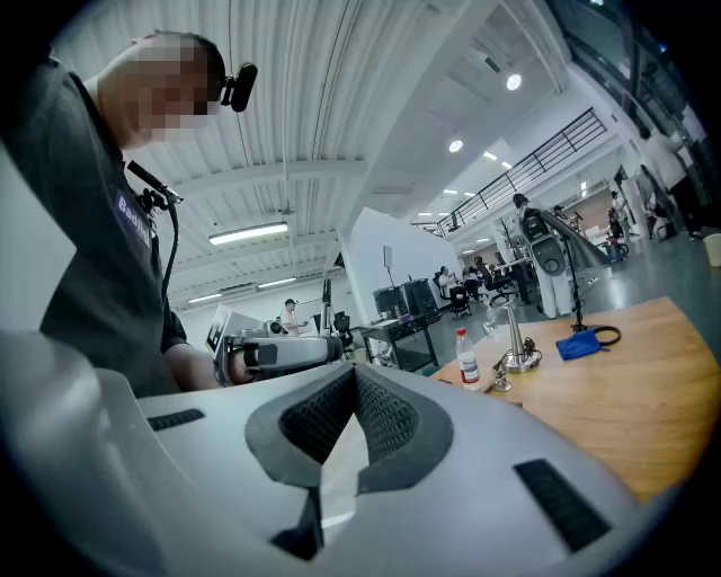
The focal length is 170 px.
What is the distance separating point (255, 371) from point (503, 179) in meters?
6.293

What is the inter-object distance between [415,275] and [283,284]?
3.354 m

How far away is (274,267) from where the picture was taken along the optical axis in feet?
13.981

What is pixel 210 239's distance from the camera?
1.916m

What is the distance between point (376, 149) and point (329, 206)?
1353 mm

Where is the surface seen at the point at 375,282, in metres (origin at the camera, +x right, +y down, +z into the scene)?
(0.334, -0.060, 3.535)

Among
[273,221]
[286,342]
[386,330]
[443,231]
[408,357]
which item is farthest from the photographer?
[443,231]

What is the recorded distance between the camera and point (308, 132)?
4.351 ft

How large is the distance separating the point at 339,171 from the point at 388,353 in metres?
2.462

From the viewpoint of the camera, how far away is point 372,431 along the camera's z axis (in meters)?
0.079

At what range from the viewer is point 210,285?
3.653 metres

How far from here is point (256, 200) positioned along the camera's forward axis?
2004mm

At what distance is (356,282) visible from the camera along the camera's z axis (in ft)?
11.221

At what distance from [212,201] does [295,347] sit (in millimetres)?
2647

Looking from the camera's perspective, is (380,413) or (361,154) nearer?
(380,413)

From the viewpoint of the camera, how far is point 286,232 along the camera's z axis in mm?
3112

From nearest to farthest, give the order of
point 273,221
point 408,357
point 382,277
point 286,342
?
point 286,342
point 408,357
point 273,221
point 382,277

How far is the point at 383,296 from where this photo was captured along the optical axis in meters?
3.444

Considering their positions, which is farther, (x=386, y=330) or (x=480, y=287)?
(x=480, y=287)

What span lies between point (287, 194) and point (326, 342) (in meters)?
2.232

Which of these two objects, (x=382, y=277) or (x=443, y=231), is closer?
(x=382, y=277)

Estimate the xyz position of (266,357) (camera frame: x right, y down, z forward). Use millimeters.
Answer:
(-91, 71, 146)

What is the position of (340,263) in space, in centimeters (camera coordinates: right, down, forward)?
(-52.4, -61.1, 467.0)
